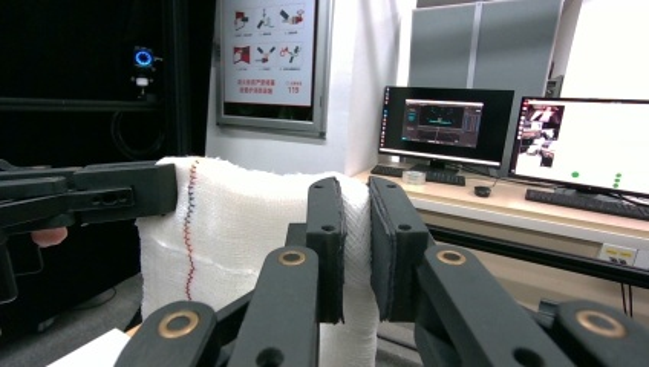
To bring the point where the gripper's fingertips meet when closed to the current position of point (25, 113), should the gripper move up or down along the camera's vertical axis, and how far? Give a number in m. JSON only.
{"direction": "up", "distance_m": 0.251}

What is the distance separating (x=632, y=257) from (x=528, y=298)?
0.346m

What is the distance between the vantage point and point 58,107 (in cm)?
115.1

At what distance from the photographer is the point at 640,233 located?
1030mm

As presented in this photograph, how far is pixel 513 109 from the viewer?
1.497 meters

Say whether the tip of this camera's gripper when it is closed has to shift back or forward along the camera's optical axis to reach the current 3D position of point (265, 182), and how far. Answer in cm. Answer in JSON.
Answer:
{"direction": "forward", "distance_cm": 3.1}

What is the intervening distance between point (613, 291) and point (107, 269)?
207.6cm

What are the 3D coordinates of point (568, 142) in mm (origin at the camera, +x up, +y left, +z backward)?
(168, -998, -1338)

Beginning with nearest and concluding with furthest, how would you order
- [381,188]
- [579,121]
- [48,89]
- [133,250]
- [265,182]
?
[381,188] → [265,182] → [48,89] → [579,121] → [133,250]

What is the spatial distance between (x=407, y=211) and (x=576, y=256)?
3.354ft

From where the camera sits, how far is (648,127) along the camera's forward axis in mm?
1202

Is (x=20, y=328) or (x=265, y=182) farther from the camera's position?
(x=20, y=328)

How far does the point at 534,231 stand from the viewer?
1149 mm

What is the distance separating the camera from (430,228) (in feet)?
3.317

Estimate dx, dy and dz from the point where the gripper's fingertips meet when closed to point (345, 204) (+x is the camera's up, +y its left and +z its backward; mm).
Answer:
(2, 2, 6)

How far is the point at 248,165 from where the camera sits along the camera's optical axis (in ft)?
5.620

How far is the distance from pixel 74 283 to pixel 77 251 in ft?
0.499

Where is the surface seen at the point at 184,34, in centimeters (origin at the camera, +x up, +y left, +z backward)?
(63.8, 58.9, -140.3)

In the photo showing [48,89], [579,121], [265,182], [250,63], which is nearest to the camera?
[265,182]

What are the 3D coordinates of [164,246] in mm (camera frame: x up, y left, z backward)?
(-31, 78, -162)

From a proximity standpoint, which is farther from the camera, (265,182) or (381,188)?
(265,182)

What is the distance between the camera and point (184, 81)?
4.733ft

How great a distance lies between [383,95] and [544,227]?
0.988 meters

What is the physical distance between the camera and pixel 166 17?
136.6 cm

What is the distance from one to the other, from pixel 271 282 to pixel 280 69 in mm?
1555

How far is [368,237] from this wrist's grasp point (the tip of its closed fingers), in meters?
0.017

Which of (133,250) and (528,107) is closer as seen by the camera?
(528,107)
